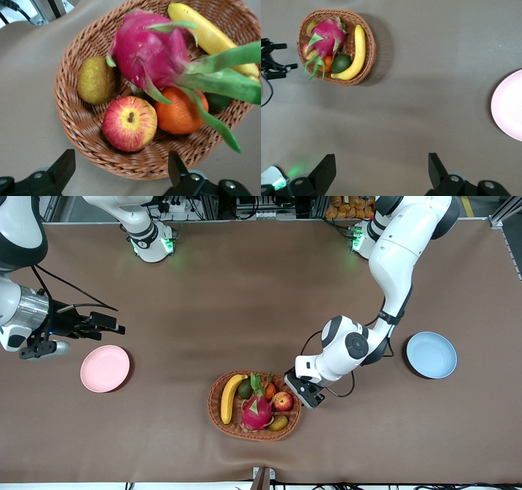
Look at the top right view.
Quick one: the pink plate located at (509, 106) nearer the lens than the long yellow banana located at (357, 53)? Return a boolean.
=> true
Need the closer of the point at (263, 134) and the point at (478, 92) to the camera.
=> the point at (478, 92)
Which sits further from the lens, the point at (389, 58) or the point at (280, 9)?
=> the point at (280, 9)
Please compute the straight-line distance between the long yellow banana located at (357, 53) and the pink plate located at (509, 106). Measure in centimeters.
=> 47.2 cm
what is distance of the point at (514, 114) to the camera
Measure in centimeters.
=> 41.5 cm
